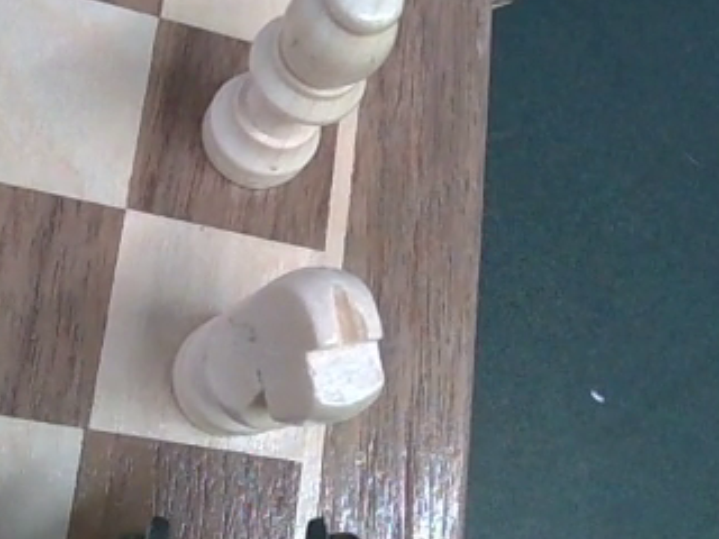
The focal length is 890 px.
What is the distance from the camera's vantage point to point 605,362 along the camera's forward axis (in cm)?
17.7

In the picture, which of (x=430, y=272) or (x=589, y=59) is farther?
(x=589, y=59)

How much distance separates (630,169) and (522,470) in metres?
0.068

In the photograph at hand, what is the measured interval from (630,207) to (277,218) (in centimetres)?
8.9

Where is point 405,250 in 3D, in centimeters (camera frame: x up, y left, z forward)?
(0.3, -0.7, 13.7)

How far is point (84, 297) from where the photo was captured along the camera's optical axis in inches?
4.50

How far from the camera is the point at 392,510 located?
0.126 m

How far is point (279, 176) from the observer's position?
0.408 feet

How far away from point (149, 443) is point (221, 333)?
0.074ft

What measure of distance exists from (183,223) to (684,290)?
112 millimetres

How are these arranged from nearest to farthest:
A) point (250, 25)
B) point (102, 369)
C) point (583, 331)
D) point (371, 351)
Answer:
point (371, 351) < point (102, 369) < point (250, 25) < point (583, 331)

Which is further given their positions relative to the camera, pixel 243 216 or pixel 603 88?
pixel 603 88

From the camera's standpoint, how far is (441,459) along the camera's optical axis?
5.18 inches

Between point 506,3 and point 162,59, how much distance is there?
7.3cm

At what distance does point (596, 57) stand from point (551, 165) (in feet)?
0.094

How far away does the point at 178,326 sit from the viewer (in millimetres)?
119

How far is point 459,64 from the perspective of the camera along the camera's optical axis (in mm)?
150

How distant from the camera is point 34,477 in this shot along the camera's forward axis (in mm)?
107

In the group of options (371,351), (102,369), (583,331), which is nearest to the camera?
(371,351)

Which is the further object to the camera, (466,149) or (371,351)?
(466,149)

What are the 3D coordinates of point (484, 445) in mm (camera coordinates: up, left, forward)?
(-32, -22, 162)

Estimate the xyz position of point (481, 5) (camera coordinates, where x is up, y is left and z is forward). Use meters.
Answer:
(0.045, -0.020, 0.154)

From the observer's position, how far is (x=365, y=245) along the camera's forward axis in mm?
134
